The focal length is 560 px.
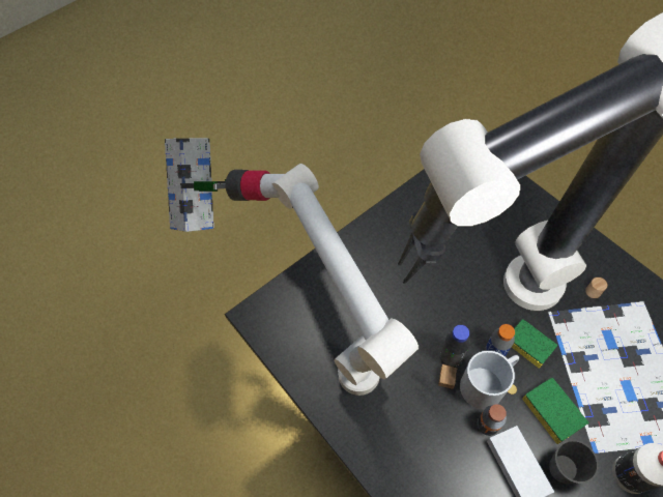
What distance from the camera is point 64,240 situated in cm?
221.8

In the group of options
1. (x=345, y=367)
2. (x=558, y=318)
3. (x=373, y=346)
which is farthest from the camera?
(x=558, y=318)

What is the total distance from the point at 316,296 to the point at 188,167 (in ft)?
1.33

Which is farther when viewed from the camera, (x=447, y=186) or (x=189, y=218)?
(x=189, y=218)

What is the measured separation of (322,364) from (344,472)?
69.9 centimetres

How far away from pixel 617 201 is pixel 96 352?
6.642 feet

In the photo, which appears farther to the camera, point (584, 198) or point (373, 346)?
point (584, 198)

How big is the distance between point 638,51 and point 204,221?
904mm

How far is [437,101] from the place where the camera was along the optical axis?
2503 millimetres

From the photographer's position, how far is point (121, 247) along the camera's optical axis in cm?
218.8

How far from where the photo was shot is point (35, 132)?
2525mm

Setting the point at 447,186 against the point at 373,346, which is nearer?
the point at 447,186

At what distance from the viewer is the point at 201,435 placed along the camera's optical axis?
1.81 meters

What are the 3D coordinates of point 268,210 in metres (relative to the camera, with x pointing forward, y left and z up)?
(2.245, 0.250, 0.151)

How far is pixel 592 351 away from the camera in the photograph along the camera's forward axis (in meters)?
1.18

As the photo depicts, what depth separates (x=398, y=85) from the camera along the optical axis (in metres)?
2.57

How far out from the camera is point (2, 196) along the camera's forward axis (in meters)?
2.35

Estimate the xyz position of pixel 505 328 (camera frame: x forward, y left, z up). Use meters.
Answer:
(1.098, -0.338, -0.157)

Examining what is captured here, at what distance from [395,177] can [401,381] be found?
1.27m

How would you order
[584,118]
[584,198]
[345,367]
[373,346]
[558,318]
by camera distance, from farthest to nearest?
[558,318], [345,367], [584,198], [373,346], [584,118]

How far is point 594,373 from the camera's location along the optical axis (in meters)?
1.16

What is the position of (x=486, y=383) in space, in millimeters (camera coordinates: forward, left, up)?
(1153, -317, -277)

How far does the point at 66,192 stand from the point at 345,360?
69.30 inches
